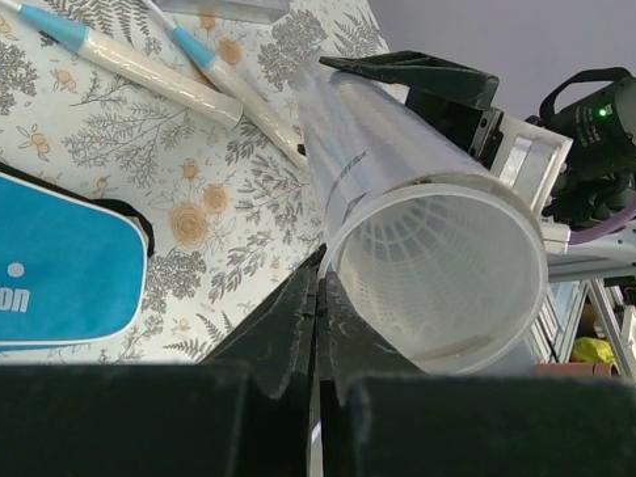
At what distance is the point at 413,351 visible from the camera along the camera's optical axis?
0.171 metres

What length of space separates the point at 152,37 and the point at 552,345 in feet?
3.190

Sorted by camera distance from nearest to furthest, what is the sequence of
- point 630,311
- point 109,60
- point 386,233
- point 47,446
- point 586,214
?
point 47,446
point 386,233
point 586,214
point 109,60
point 630,311

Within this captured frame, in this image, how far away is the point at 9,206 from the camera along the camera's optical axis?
352 mm

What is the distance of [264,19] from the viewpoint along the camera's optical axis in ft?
1.910

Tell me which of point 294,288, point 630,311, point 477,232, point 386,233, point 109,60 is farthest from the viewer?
point 630,311

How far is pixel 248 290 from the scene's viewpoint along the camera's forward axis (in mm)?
519

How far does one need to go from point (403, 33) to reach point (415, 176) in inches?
30.00

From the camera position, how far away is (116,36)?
454 millimetres

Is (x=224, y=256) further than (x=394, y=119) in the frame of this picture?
Yes

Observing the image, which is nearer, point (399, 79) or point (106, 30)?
point (399, 79)

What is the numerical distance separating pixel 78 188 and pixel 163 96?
125 mm

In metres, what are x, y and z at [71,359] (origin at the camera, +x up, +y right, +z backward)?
(-0.091, -0.185, -0.388)

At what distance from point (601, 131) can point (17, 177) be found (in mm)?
401

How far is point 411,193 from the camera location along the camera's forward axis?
13.9cm

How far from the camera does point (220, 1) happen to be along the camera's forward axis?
1.673 feet

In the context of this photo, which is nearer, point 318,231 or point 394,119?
point 394,119

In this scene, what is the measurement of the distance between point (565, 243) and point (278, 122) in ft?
1.144

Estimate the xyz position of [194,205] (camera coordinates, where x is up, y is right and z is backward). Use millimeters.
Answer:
(32, -118, -488)

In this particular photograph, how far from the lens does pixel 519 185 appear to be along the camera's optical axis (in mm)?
279

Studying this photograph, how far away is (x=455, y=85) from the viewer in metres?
0.317

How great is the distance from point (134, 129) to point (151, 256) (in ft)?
0.385

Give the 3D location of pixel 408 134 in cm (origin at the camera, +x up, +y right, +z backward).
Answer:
(3.8, 3.3, -18.4)
